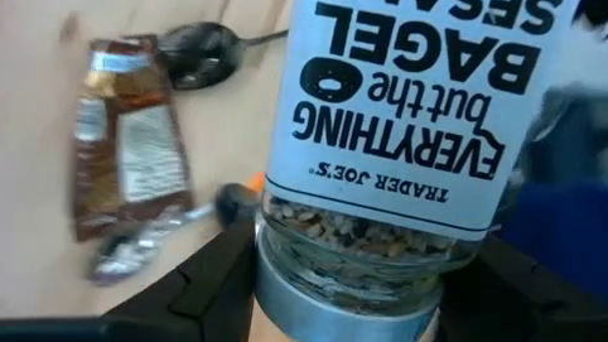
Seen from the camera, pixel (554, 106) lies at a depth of 152 cm.
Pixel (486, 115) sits 6 cm from the camera.
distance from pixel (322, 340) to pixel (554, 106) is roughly 174 cm
